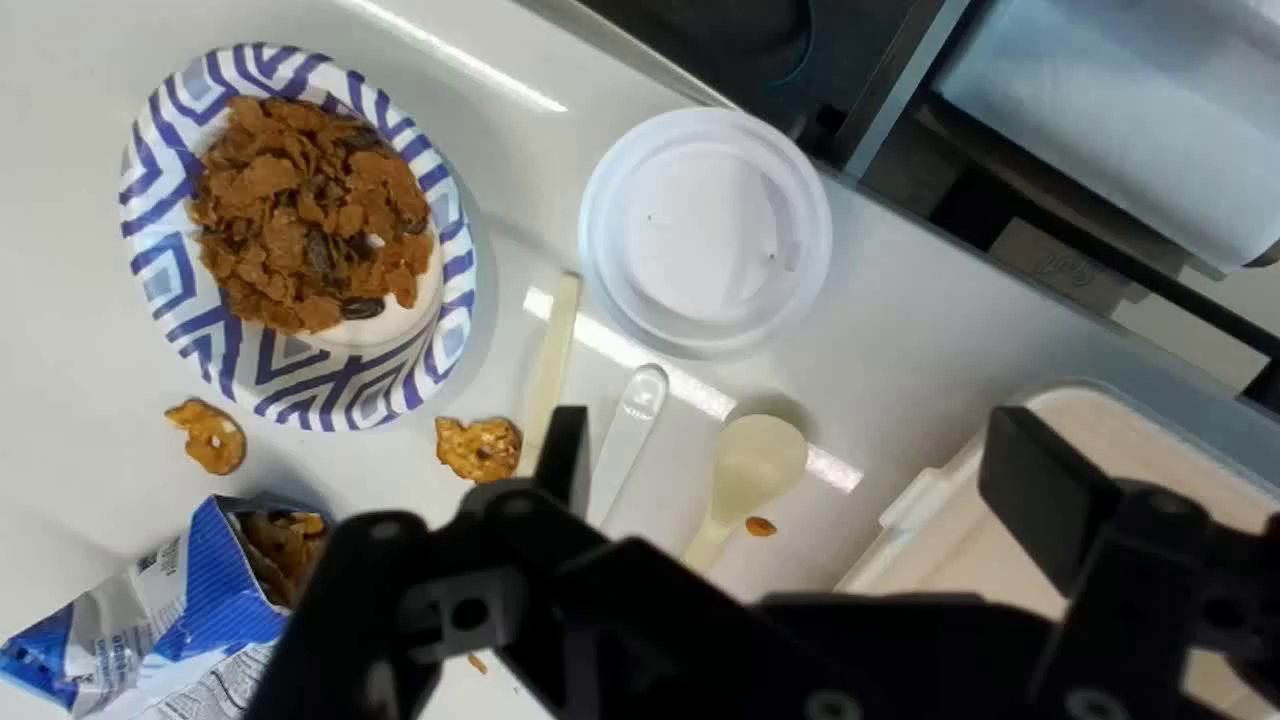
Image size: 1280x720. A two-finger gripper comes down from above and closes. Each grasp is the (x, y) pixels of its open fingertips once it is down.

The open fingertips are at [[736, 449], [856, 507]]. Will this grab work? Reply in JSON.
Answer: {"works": false, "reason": "misses"}

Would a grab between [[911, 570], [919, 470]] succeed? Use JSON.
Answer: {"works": false, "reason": "too_narrow"}

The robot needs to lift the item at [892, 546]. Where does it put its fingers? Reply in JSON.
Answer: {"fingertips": [[864, 485], [966, 540]]}

